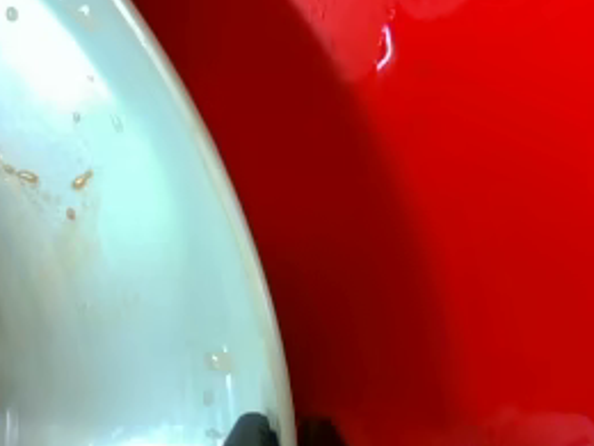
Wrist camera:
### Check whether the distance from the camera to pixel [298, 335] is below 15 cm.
Yes.

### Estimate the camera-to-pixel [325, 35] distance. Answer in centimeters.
9.1 cm.

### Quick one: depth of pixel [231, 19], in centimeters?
9.3 cm.

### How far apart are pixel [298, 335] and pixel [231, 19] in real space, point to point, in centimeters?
4.2 cm.

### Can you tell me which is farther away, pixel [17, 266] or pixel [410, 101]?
Pixel [17, 266].

